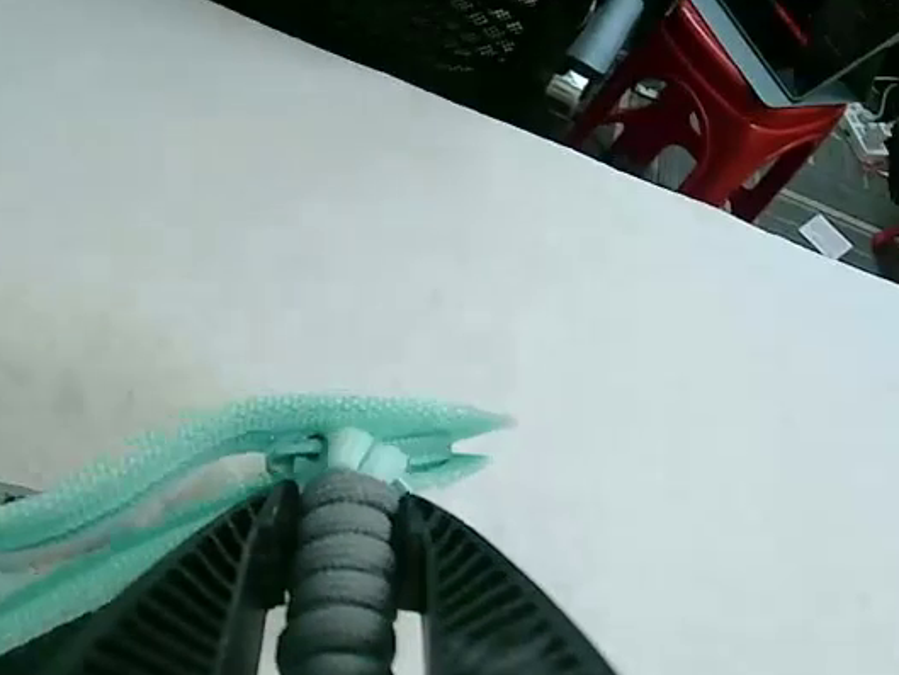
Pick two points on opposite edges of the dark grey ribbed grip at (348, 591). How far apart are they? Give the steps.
Physical size: about 1.7 cm
Edges: (290, 590), (392, 592)
Apparent size = sqrt((392 - 290)^2 + (592 - 590)^2) = 102 px
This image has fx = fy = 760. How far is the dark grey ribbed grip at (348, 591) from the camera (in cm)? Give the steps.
Distance = focal length * physical size / apparent size = 760 * 1.7 / 102 = 12.7 cm
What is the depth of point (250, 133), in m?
0.40
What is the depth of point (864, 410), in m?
0.42
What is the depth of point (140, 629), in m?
0.10
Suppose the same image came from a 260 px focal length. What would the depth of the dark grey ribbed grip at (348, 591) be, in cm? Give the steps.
Distance = focal length * physical size / apparent size = 260 * 1.7 / 102 = 4.3 cm
